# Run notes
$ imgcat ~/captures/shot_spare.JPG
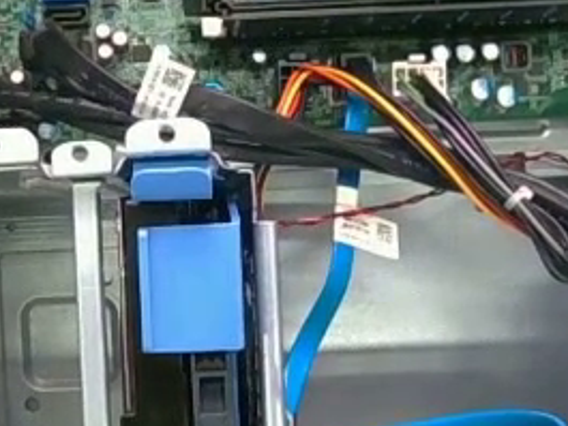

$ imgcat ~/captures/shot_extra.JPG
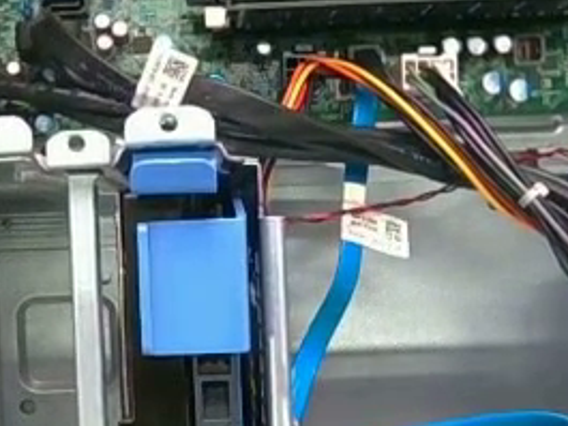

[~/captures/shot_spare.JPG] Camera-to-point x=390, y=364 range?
About 34 centimeters
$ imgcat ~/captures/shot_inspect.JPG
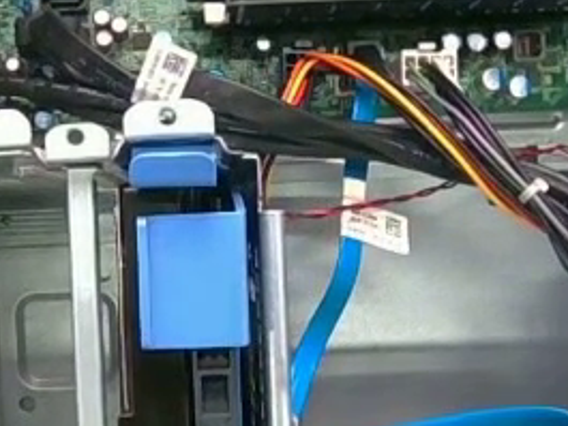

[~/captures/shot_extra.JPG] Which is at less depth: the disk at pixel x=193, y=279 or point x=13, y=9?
The disk at pixel x=193, y=279
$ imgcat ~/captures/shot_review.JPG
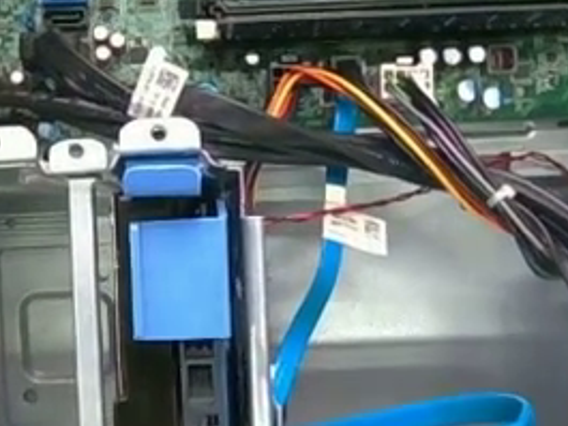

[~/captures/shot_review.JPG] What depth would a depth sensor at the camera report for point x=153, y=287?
About 18 centimeters
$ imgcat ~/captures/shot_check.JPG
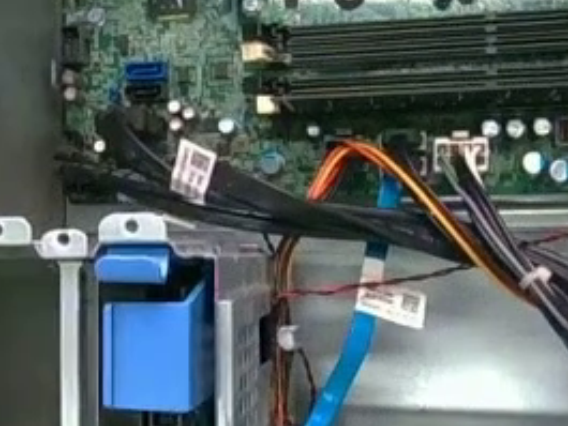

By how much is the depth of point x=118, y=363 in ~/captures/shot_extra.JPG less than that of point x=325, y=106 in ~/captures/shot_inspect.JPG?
14 centimeters
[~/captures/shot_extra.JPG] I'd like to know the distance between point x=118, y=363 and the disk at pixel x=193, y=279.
About 2 centimeters
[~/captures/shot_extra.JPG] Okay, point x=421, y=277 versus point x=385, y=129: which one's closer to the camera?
Point x=385, y=129
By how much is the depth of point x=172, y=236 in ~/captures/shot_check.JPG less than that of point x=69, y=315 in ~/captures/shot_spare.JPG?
10 centimeters
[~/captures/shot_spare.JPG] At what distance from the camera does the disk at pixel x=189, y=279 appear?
About 17 centimeters
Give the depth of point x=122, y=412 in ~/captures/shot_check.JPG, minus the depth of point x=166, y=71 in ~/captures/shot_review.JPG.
-4 centimeters
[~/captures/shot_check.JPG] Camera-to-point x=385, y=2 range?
About 34 centimeters
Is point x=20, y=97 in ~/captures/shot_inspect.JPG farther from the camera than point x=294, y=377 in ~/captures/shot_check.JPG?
No
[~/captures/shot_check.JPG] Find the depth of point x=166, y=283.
About 21 centimeters
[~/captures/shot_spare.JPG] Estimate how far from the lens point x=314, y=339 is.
About 27 centimeters
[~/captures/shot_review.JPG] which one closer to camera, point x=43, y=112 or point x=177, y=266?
Point x=177, y=266
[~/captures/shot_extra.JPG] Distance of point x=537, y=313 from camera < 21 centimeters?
No
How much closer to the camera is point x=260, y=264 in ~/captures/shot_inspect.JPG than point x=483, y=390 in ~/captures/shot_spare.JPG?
17 centimeters
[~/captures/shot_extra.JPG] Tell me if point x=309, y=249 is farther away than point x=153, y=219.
Yes
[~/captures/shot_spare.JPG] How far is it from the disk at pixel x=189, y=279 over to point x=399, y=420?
About 19 centimeters
